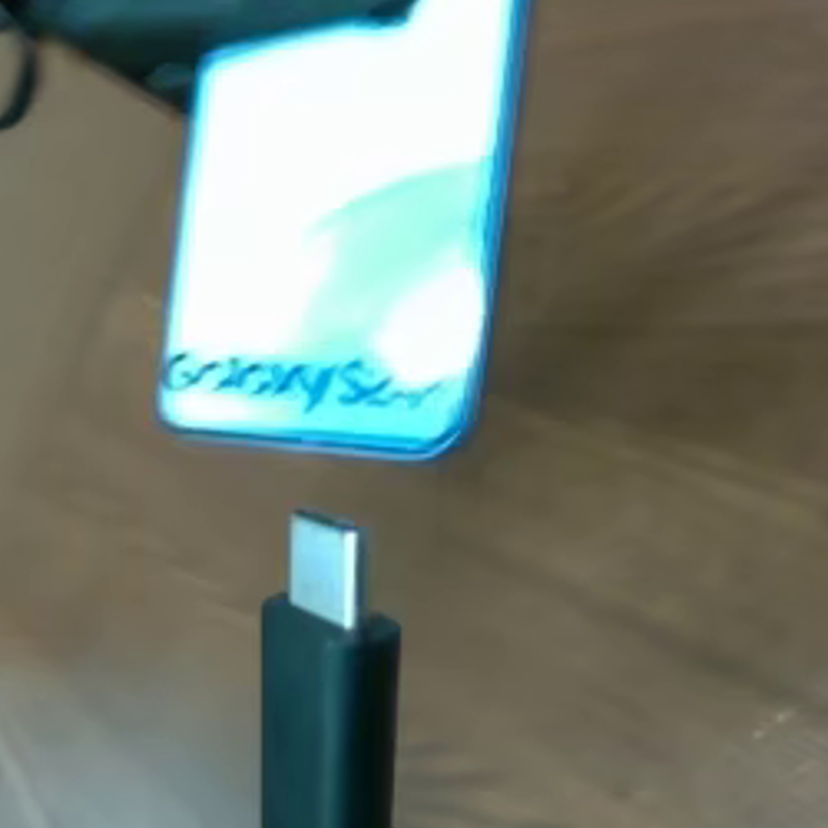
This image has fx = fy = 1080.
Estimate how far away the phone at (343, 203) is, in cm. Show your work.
Actual span ≈ 8.5 cm
Endpoints: (315, 449), (364, 25)
Apparent span = √((364 − 315)² + (449 − 25)²) = 427 px
Distance = focal length × actual span ÷ apparent span = 1080 × 8.5 ÷ 427 = 21.5 cm
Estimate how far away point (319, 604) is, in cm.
8.1
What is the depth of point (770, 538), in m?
0.41
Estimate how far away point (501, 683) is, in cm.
47.9
